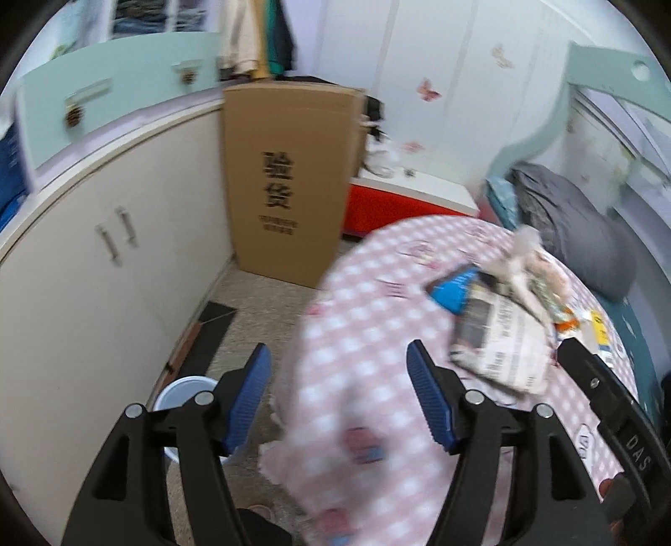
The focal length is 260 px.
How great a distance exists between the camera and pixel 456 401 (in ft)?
0.24

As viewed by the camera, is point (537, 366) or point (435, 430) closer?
point (435, 430)

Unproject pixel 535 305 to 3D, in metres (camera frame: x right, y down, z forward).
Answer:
(0.197, 0.024, 0.201)

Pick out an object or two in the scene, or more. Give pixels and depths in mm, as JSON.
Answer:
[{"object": "newspaper", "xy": [503, 345], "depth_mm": 192}, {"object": "white bucket", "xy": [185, 391], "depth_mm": 560}]

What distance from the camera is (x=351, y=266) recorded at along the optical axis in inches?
10.47

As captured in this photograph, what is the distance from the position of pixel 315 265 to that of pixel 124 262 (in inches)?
28.73

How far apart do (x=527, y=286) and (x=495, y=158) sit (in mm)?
1397

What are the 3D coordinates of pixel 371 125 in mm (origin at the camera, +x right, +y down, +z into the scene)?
(155, -717, 1037)

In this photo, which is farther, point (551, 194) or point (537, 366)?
point (551, 194)

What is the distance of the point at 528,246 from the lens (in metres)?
0.28

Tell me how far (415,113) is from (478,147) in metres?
0.41

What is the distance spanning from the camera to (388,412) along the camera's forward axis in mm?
167

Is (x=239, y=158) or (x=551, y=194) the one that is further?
(x=551, y=194)

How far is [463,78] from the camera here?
905 mm

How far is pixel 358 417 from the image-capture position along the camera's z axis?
0.532ft

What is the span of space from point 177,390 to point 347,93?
919 mm

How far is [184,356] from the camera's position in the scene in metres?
0.83

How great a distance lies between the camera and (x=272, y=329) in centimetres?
98.1
